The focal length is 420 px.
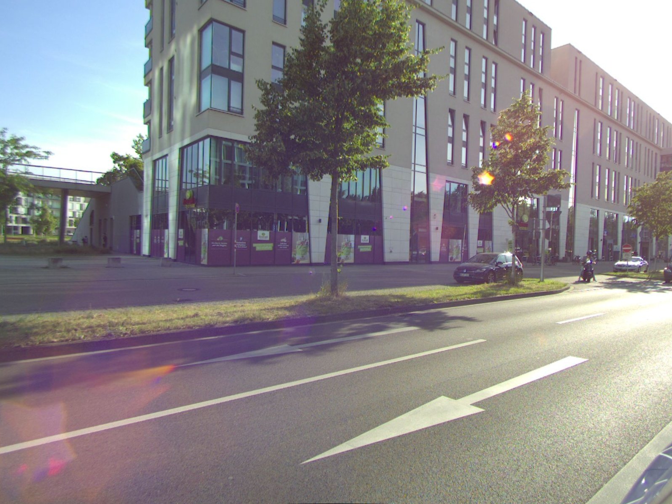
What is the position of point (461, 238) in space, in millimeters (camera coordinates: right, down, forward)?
(11064, -1114, 36752)

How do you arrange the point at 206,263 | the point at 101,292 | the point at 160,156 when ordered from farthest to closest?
the point at 160,156 → the point at 206,263 → the point at 101,292

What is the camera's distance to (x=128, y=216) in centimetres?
3512

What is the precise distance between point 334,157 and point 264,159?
5.53 ft

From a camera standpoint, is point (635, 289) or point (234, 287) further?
point (635, 289)

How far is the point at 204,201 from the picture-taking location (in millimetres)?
22477

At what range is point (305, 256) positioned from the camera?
26225 millimetres

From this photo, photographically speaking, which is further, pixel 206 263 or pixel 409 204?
pixel 409 204

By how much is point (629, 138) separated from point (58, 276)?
74378 millimetres

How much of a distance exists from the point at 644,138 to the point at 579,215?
28344 millimetres

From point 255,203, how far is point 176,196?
554cm

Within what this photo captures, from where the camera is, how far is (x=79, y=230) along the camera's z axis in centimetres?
5581

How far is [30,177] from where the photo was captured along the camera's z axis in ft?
121

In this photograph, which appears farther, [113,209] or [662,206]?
[113,209]

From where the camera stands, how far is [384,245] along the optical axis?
30569mm

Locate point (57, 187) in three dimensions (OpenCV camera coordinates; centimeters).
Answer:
(-2534, -567, 3801)

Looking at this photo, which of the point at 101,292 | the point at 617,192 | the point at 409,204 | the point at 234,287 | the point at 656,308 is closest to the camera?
the point at 656,308

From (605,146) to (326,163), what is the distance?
60716 mm

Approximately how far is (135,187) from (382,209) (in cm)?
1960

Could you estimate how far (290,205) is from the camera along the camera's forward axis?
25458mm

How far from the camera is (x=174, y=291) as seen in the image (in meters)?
13.7

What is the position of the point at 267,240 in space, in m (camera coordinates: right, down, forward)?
(-4.02, -0.68, 24.55)

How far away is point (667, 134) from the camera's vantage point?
249 ft
